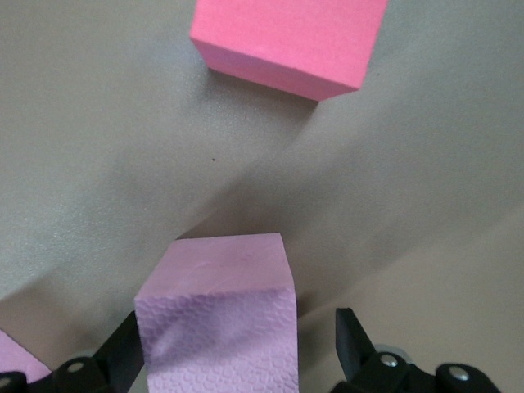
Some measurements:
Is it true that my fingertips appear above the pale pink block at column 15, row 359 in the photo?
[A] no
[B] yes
B

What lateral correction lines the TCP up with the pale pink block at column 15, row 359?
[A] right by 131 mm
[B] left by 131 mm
B

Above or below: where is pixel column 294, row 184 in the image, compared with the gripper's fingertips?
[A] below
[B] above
B

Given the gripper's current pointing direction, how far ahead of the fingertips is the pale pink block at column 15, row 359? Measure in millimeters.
13 mm.

